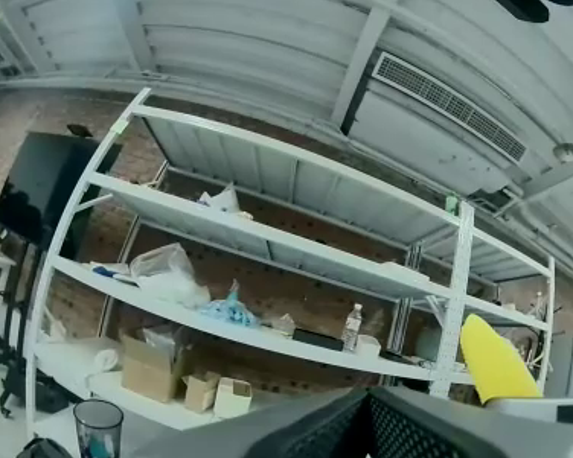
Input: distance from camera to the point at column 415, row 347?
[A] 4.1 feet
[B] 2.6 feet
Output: A
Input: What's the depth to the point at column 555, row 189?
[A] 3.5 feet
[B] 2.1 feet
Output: A
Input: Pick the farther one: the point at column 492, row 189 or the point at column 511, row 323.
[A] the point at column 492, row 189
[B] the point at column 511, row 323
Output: A
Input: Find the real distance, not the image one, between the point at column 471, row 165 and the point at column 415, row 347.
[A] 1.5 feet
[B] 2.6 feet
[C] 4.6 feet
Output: C
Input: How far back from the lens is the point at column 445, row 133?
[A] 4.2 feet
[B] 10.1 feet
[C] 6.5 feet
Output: A
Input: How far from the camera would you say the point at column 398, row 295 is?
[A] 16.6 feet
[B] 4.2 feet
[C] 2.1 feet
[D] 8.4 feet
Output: B
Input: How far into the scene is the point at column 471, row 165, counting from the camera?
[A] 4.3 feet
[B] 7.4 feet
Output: A
